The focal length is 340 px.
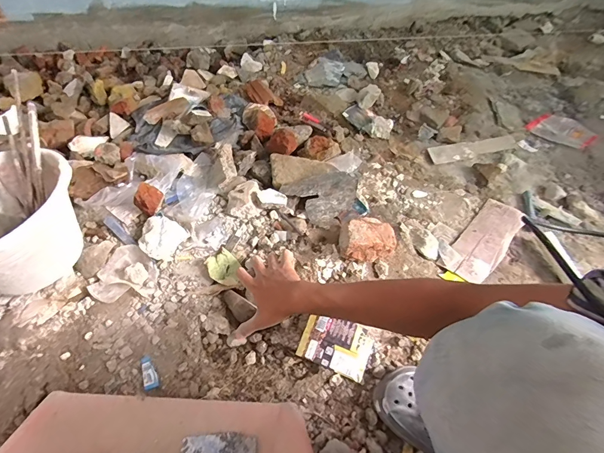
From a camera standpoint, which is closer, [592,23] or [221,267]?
[221,267]

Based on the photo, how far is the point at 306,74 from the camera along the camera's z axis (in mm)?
1023

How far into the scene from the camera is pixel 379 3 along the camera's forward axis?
1.15 m

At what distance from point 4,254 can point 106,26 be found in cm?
86.8

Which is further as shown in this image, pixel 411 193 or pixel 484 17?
pixel 484 17

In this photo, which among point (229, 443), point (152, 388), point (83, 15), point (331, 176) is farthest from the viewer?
point (83, 15)

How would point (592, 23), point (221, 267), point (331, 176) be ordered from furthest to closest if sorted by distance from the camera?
point (592, 23)
point (331, 176)
point (221, 267)

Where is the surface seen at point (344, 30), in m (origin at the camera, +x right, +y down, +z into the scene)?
(0.142, -0.679, 1.194)

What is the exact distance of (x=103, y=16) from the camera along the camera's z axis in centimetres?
97.6

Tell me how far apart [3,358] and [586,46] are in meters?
1.98

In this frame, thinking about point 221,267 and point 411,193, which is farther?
point 411,193

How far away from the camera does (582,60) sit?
129.2 centimetres

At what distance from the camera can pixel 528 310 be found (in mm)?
195

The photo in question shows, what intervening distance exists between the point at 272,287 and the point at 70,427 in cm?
35.1

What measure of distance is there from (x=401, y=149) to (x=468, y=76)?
44.7cm

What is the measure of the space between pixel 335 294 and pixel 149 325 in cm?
33.6

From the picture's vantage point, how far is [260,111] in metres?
0.84

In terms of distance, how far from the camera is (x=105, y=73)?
3.171ft

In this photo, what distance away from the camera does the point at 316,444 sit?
1.668ft

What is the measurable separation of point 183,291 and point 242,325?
13.1 centimetres

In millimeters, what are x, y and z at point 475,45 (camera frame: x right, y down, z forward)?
(616, -651, 1267)

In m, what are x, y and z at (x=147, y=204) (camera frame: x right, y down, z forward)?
(-0.305, -0.044, 0.650)

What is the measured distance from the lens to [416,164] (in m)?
0.90
